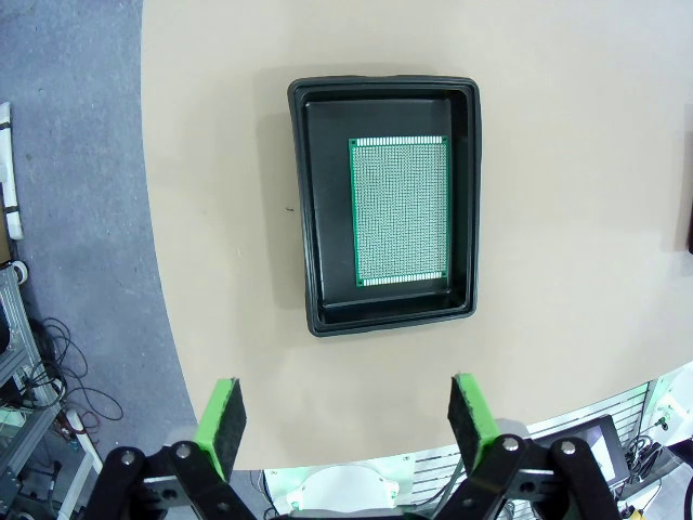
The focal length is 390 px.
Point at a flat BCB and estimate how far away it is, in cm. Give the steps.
Pixel: (399, 211)
Opposite edges: (398, 136), (404, 282)
Apparent size = sqrt((404 - 398)^2 + (282 - 136)^2) = 146 px
Physical size: about 12.0 cm
Depth = focal length * physical size / apparent size = 390 * 12.0 / 146 = 32.1 cm
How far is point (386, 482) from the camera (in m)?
0.566
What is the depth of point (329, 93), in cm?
25.1
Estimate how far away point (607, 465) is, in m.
0.569
